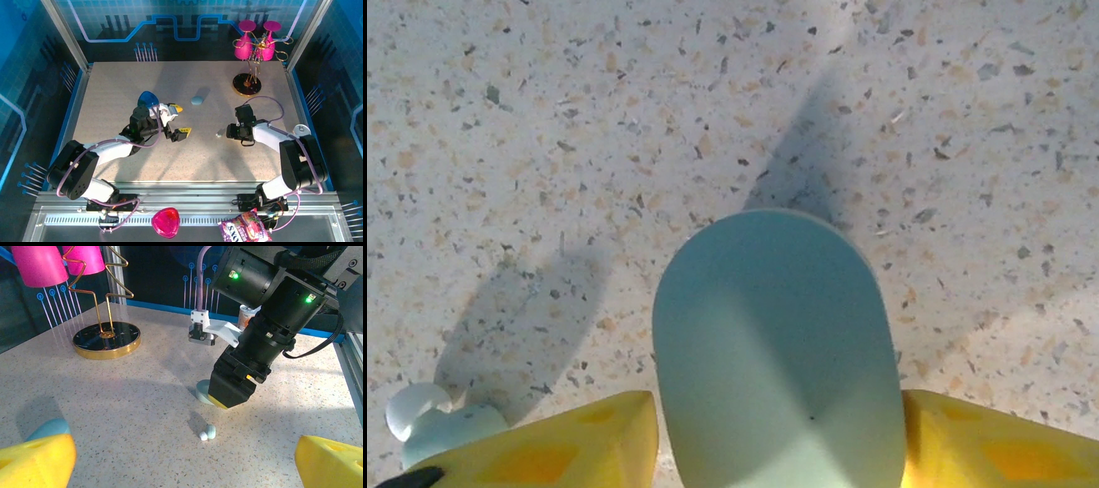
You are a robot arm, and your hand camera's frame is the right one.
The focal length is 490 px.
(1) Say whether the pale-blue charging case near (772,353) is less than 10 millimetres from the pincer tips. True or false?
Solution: false
